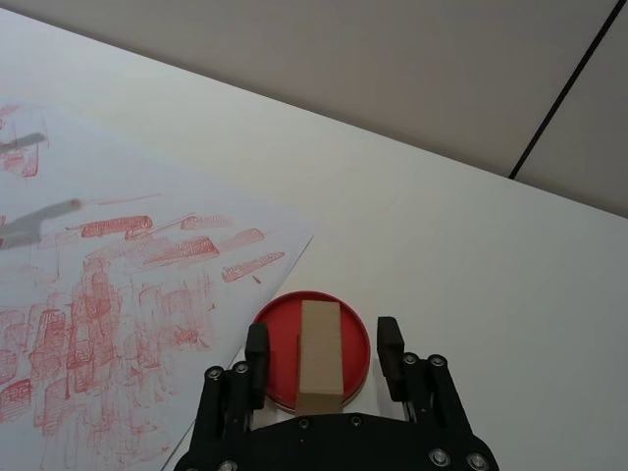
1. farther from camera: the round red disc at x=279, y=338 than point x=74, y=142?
No
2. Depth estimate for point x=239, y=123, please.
Roughly 34.3 centimeters.
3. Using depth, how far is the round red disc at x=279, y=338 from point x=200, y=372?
I'd say 4.3 centimeters.
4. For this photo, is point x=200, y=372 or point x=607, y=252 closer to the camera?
Point x=200, y=372 sits closer.
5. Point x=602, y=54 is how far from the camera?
24.6 centimeters.
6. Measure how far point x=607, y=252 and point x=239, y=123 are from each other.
I'd say 30.9 centimeters.
